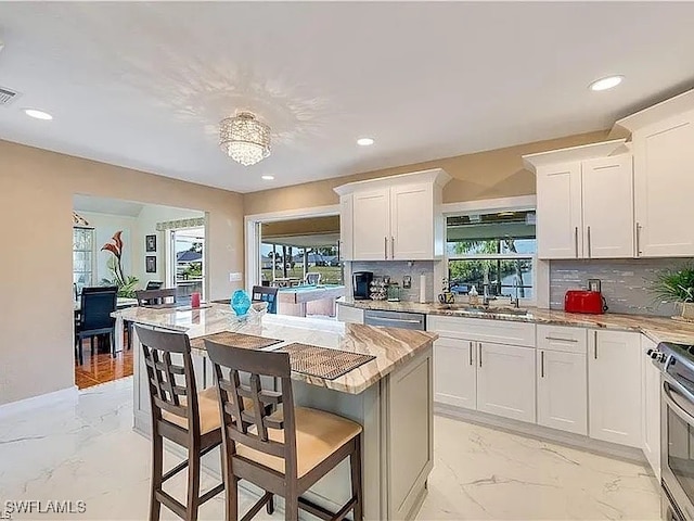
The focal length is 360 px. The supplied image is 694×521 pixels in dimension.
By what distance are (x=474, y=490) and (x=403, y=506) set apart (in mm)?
645

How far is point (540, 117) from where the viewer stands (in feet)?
9.37

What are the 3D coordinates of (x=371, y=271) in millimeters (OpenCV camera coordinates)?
(298, 139, 4398)

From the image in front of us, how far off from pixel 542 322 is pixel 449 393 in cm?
102

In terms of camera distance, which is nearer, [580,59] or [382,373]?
[382,373]

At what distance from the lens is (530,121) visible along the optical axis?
9.57 feet

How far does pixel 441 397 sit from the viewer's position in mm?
3266

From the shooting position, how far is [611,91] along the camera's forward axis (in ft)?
7.97

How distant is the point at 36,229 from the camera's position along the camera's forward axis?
3.53m

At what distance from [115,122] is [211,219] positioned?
8.17ft

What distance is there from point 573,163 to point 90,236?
8893 millimetres

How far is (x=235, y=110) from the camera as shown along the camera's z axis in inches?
104

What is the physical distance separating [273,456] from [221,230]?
14.8 feet

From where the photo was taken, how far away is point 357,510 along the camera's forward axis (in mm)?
1688

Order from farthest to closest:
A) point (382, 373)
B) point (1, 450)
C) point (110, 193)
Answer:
point (110, 193) → point (1, 450) → point (382, 373)

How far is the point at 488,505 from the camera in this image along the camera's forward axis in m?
2.08

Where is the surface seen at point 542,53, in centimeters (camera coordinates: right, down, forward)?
(107, -113, 197)

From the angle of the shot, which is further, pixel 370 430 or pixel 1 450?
pixel 1 450

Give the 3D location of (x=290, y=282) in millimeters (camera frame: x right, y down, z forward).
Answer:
(-1220, 476, 7715)

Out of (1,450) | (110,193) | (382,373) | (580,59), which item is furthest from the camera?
(110,193)

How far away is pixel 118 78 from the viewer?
2.21 metres

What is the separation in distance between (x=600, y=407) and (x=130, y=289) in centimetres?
811

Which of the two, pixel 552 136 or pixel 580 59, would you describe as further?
pixel 552 136
